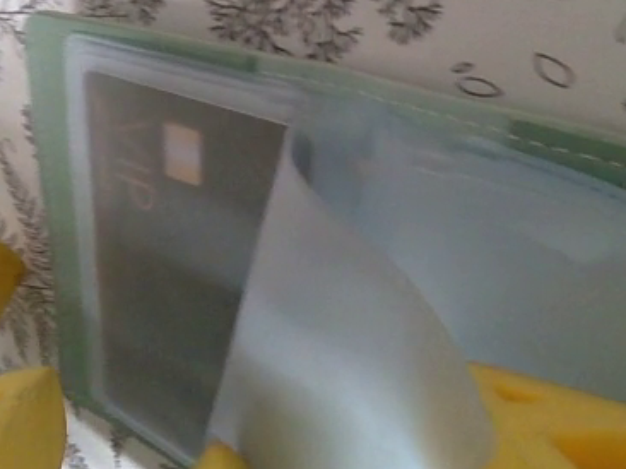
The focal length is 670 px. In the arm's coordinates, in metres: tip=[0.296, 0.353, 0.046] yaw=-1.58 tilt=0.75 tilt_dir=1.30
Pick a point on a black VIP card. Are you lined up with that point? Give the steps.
Black VIP card: at (185, 166)
Where the gripper would land, going straight down: (309, 349)
Gap right in the image ≈ -0.032 m
Gap up in the image ≈ 0.022 m
Image right, in the arm's axes = (cos(yaw), sin(yaw)) = (cos(-1.58), sin(-1.58)) = (-0.009, -1.000)
Image up, in the arm's axes = (-sin(yaw), cos(yaw)) = (1.000, -0.009)
Move = gap right × image right + gap up × image up = -0.032 × (-0.009, -1.000) + 0.022 × (1.000, -0.009) = (0.022, 0.032) m
Target = tip + move = (0.296, 0.353) + (0.022, 0.032) = (0.318, 0.385) m
Length of the move = √(0.022² + 0.032²) = 0.039 m
Lined up (within 0.02 m)? 0.039 ≥ 0.02, so no
